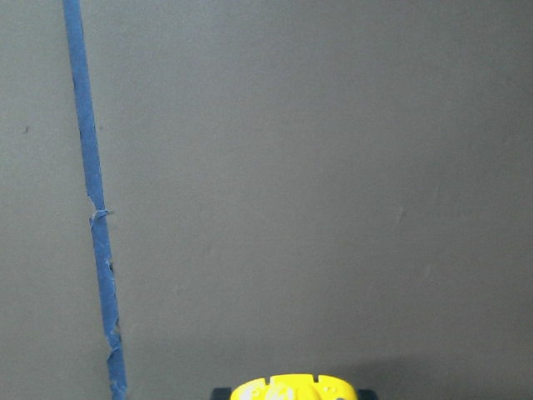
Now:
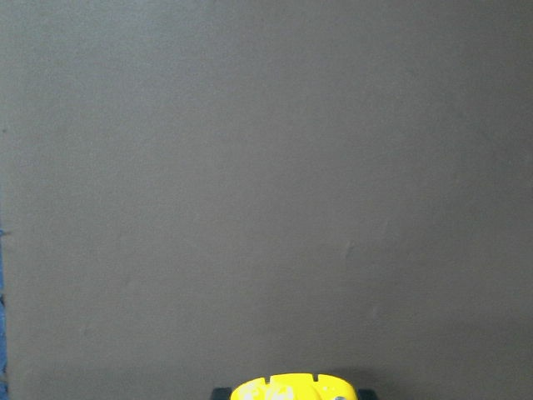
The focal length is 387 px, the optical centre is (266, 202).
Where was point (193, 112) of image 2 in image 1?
[255, 99]
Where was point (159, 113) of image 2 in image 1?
[226, 102]
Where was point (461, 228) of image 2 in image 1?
[514, 189]
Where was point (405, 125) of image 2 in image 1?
[454, 93]
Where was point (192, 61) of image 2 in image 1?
[251, 52]
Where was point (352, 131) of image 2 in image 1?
[403, 103]
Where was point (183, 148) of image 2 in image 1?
[248, 131]
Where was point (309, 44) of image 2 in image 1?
[358, 24]
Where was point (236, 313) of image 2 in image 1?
[303, 273]
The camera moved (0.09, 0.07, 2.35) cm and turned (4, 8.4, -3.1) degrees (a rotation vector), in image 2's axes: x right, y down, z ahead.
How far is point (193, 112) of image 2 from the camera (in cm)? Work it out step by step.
In image 1: (255, 99)
Lens distortion: small
Corrected for the turn = (255, 99) rotated by (-4, -8.4, 3.1) degrees = (203, 124)
Shift in y = 124 - 112 = 12 px
Pixels from centre = 124 - 202 = -78 px
Depth = (focal length * move down - pixels from centre * move ahead) / shift = (387 * 0.07 - (-78) * 2.35) / 12 = (27.09 - (-183.3)) / 12 = 210.39 / 12 = 17.5 cm
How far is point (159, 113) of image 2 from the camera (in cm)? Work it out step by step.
In image 1: (226, 102)
Lens distortion: small
Corrected for the turn = (226, 102) rotated by (-4, -8.4, 3.1) degrees = (173, 125)
Shift in x = 173 - 159 = 14 px
Pixels from centre = 173 - 266 = -93 px
Depth = (focal length * move right - pixels from centre * move ahead) / shift = (387 * 0.09 - (-93) * 2.35) / 14 = (34.83 - (-218.55)) / 14 = 253.38 / 14 = 18.1 cm
